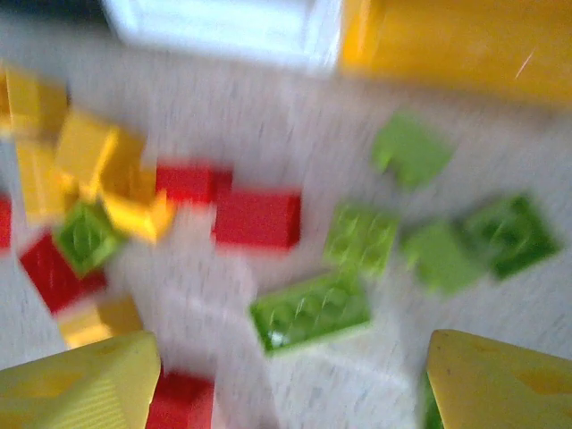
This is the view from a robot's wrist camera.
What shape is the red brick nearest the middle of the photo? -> It is a rectangular block.
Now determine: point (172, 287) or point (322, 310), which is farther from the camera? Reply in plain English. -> Point (172, 287) is the farther one.
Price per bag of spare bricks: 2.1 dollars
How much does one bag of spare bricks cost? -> 2.1 dollars
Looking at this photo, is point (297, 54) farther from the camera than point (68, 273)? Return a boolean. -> false
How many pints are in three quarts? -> Six pints
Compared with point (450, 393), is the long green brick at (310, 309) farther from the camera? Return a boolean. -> true
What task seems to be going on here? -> Picking up or sorting toy bricks
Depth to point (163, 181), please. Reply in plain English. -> Roughly 187 millimeters.
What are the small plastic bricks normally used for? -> Building toy models
